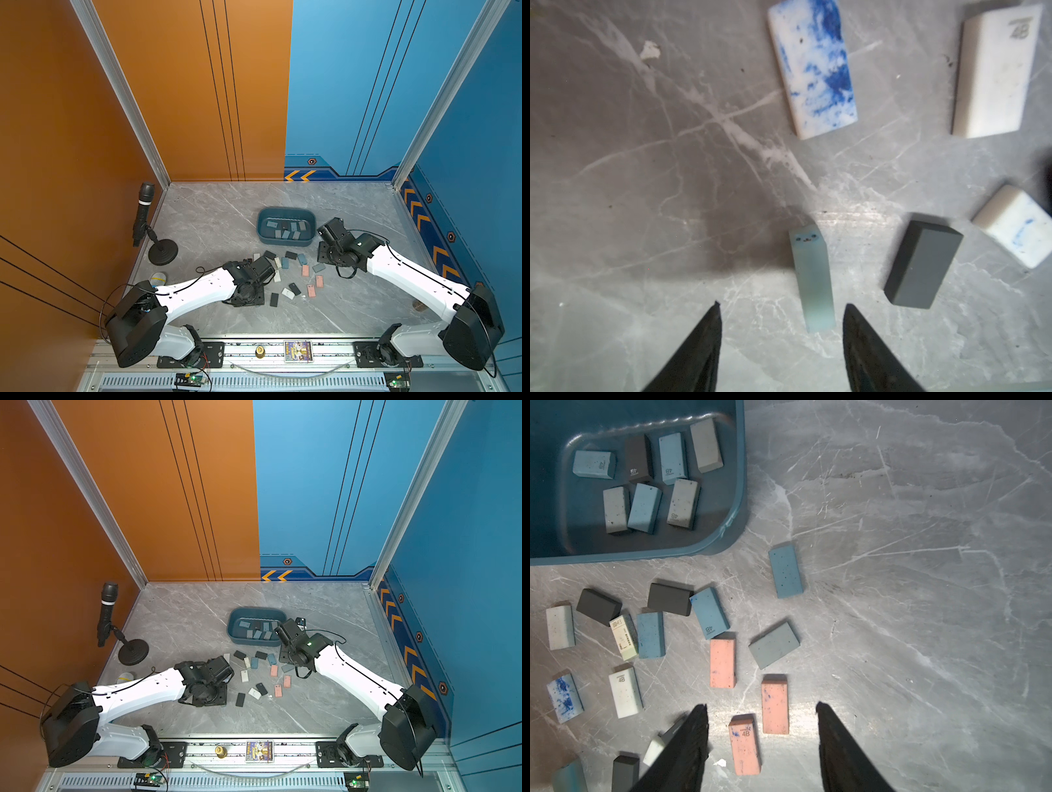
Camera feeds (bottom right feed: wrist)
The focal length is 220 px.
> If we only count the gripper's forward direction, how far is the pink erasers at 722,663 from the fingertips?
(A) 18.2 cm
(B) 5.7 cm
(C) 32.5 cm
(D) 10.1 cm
(D)
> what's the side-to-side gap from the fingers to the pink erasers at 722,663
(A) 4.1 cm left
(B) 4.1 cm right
(A)
